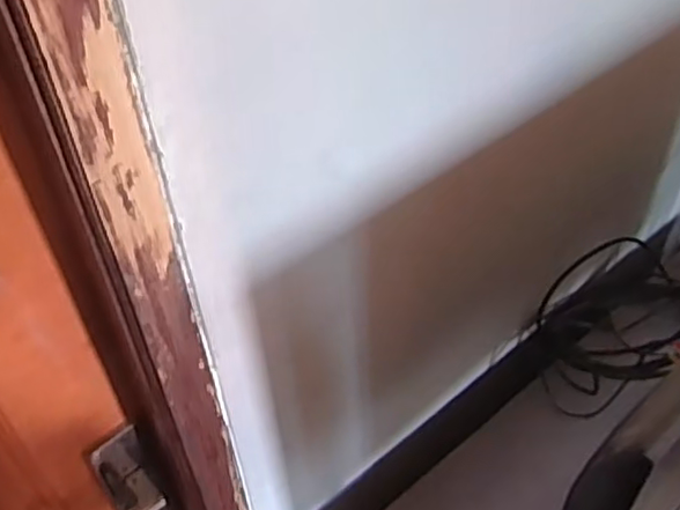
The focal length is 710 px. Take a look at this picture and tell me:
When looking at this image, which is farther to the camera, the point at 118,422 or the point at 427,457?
the point at 427,457

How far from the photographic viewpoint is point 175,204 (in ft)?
1.479

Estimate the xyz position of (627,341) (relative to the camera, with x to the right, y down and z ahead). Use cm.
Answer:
(39.9, 12.2, 97.5)

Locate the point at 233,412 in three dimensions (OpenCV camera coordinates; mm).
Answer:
(-93, 138, 616)

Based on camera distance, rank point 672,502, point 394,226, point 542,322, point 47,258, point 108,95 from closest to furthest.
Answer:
point 108,95
point 47,258
point 672,502
point 394,226
point 542,322

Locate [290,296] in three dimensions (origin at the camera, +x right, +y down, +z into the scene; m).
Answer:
(-0.040, 0.035, 0.581)

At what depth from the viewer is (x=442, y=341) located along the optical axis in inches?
36.68

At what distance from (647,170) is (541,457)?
0.421 m

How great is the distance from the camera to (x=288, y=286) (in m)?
0.572

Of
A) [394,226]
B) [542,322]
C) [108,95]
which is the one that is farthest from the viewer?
[542,322]

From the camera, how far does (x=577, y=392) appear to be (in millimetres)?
882

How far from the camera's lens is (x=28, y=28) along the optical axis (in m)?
0.342

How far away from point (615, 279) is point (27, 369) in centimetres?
84.3

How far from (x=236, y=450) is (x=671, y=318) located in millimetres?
666

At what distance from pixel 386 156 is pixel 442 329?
42.5cm

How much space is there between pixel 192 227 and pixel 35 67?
0.147 meters

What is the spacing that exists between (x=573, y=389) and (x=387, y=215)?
320mm

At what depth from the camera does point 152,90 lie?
1.304ft

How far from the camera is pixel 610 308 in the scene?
3.287 feet

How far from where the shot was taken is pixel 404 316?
2.994ft

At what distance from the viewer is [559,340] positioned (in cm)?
93.2

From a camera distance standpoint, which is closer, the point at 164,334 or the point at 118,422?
the point at 164,334

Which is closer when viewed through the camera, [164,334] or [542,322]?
[164,334]
